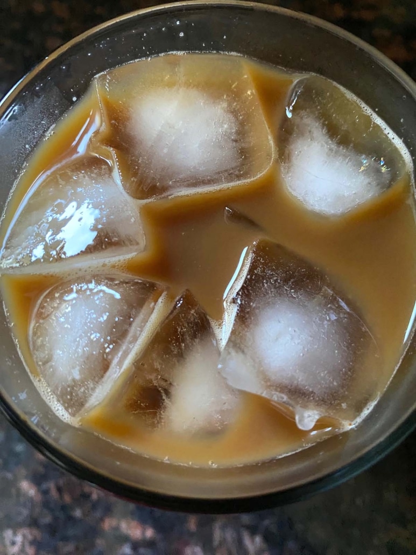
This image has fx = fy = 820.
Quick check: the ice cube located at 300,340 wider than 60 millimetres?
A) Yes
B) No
B)
